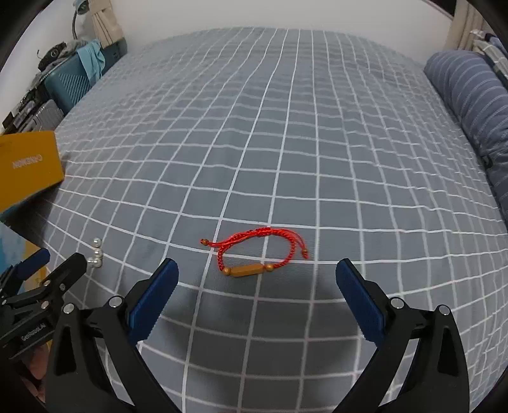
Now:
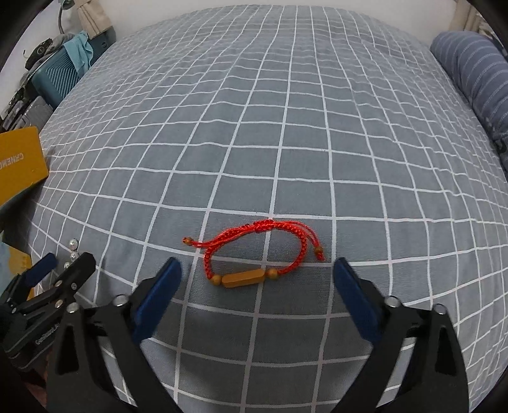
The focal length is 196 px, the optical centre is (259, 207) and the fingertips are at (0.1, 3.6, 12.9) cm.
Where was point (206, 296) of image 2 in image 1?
[217, 283]
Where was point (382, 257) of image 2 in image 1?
[355, 258]
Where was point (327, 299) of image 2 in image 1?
[311, 288]
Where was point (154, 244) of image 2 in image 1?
[175, 244]
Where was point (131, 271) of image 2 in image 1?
[154, 265]
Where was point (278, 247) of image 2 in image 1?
[274, 248]
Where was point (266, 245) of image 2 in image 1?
[264, 246]
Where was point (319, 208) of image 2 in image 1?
[306, 220]
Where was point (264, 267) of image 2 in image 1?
[263, 262]
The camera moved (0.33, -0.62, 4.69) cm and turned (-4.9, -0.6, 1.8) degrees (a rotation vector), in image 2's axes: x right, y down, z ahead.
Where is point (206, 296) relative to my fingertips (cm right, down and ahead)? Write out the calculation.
Same point in image 1: (217, 283)
Lens distortion: large, but it has little effect on this depth
Corrected for the turn = (217, 283) rotated by (4.9, 0.6, -1.8) degrees = (222, 265)
Disparity in y = 265 - 296 = -31 px
Pixels from centre = 265 - 207 = 58 px
Depth = (focal length * move down - pixels from centre * move ahead) / disparity = (196 * (-0.62) - 58 * 4.69) / (-31) = (-121.52 - 272.02) / (-31) = -393.54 / (-31) = 12.7 cm
Right of the camera: about -3.8 cm
Down from the camera: about 6.4 cm
Offset = (right, down, depth) - fingertips = (-3.8, 6.4, 12.7) - (0.1, 3.6, 12.9) = (-3.9, 2.8, -0.2) cm
Between the fingers? no
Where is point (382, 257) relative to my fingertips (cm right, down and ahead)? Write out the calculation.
Same point in image 1: (355, 258)
Lens distortion: too large to triangulate
Estimated depth: about 12.8 cm
Right of the camera: about 9.6 cm
Down from the camera: about 3.9 cm
Offset = (right, down, depth) - fingertips = (9.6, 3.9, 12.8) - (0.1, 3.6, 12.9) = (9.5, 0.3, -0.1) cm
Between the fingers? no
